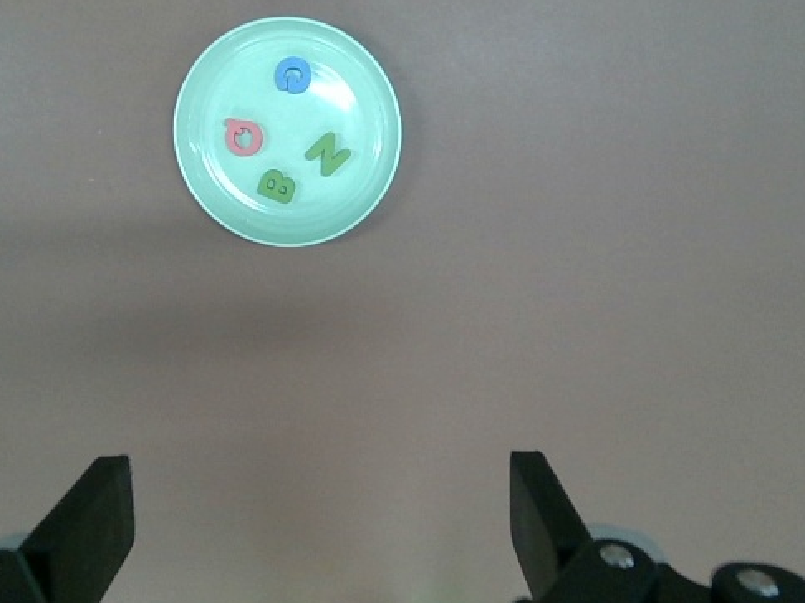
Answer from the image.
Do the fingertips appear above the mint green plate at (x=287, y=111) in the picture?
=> no
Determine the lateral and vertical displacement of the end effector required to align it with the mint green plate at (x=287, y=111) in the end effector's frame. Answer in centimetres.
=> left: 5.3 cm, then up: 11.8 cm
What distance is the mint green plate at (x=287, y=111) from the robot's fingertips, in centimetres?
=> 44.7 cm
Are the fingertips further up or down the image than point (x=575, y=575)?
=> up
